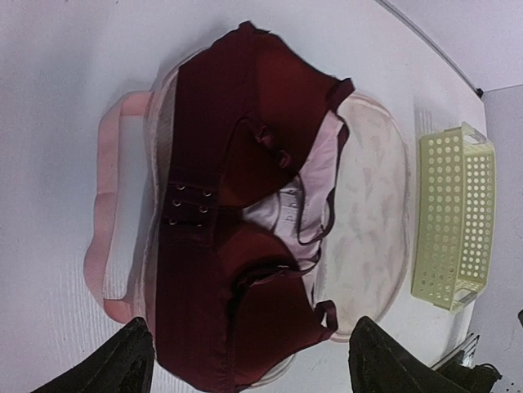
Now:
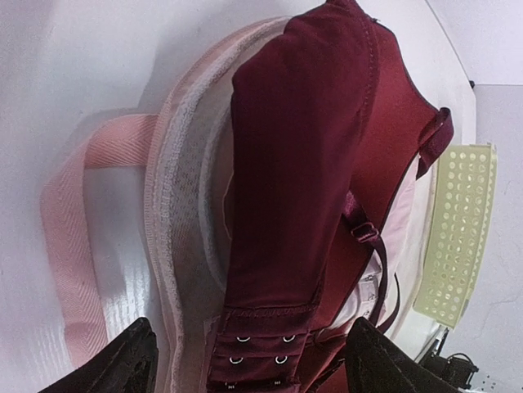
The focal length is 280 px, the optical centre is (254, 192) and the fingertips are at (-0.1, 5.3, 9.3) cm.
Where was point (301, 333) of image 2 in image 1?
[214, 190]
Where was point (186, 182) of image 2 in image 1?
[165, 118]
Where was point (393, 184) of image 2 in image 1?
[311, 132]
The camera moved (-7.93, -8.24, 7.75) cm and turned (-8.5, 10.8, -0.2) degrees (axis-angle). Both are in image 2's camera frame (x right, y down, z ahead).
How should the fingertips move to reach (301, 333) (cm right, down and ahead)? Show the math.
Match in image 1: (214, 190)
Lens distortion: large, but it mostly cancels out here
With the camera's turn undone = (214, 190) rotated by (8.5, -10.8, 0.2) degrees = (157, 147)
Disparity in y = 147 - 333 = -186 px
Pixels from centre = 147 - 192 = -45 px
Depth = (focal length · move down - pixels from centre · move ahead) / disparity = (280 · (-8.24) - (-45) · 7.75) / (-186) = (-2307.2 - (-348.75)) / (-186) = -1958.45 / (-186) = 10.5 cm
Right of the camera ≈ 1.9 cm
Down from the camera ≈ 5.8 cm
Offset = (right, down, depth) - fingertips = (1.9, 5.8, 10.5) - (-0.1, 5.3, 9.3) = (2.0, 0.5, 1.2) cm
Between the fingers? maybe
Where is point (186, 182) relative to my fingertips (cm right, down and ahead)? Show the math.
Match in image 1: (165, 118)
Lens distortion: too large to triangulate
Depth by eye ≈ 9.8 cm
Right of the camera = (x - centre x) · depth / focal length = (186 - 254) · 9.8 / 280 = -2.4 cm
Down from the camera = (y - centre y) · depth / focal length = (182 - 192) · 9.8 / 280 = -0.3 cm
Offset = (right, down, depth) - fingertips = (-2.4, -0.3, 9.8) - (-0.1, 5.3, 9.3) = (-2.3, -5.6, 0.5) cm
Between the fingers? no
